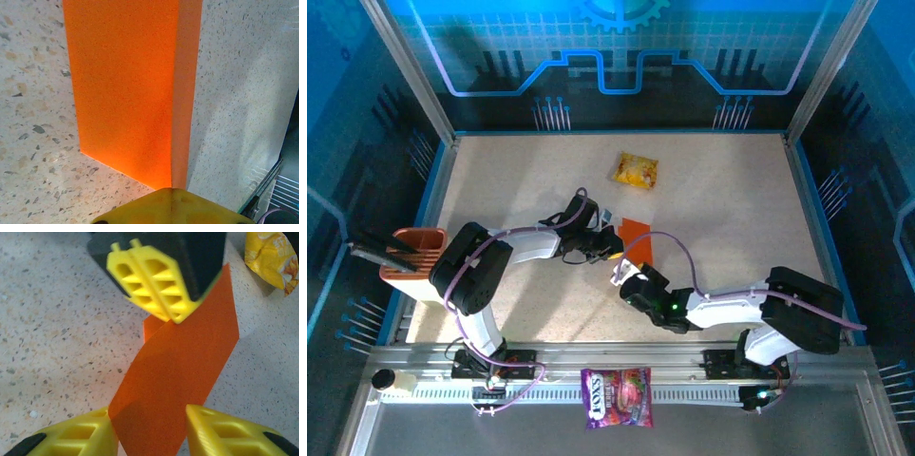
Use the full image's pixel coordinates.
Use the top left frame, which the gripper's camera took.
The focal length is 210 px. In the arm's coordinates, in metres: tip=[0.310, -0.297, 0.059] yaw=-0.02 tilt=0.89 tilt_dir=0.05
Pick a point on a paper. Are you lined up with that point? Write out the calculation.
Paper: at (127, 88)
Going straight down, the gripper lands at: (110, 162)
Error right in the picture ≈ -0.004 m
Error up in the picture ≈ 0.049 m
Picture right, in the arm's axes = (cos(yaw), sin(yaw)) = (cos(-0.02), sin(-0.02)) = (1.000, -0.020)
Picture up, in the arm's axes = (-sin(yaw), cos(yaw)) = (0.020, 1.000)
Move = error right × picture right + error up × picture up = -0.004 × (1.000, -0.020) + 0.049 × (0.020, 1.000) = (-0.003, 0.049) m
New position = tip + move = (0.310, -0.297) + (-0.003, 0.049) = (0.307, -0.248) m
Distance to move = √((-0.003)² + 0.049²) = 0.049 m
Lined up (within 0.02 m)? 0.049 ≥ 0.02, so no
